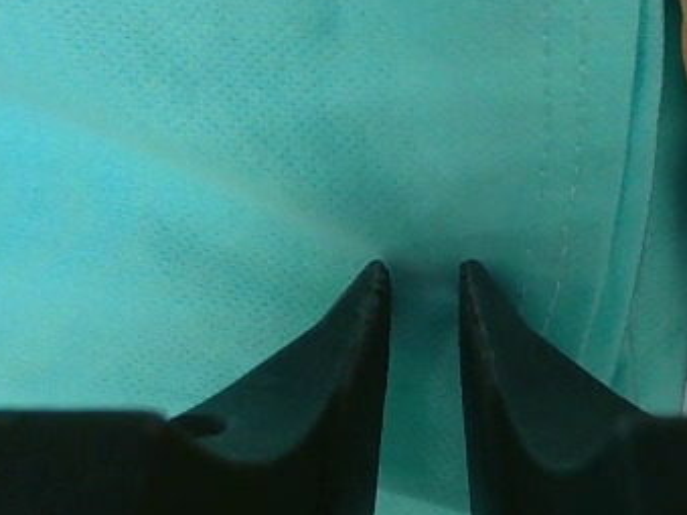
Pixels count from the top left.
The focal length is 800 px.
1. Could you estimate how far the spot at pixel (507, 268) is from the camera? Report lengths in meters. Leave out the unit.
0.149
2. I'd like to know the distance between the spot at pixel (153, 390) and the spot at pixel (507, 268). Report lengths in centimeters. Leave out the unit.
7.7
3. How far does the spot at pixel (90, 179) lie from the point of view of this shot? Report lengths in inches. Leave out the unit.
6.3
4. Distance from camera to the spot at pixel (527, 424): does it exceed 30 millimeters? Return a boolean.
True
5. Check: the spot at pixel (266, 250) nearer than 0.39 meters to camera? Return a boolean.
True
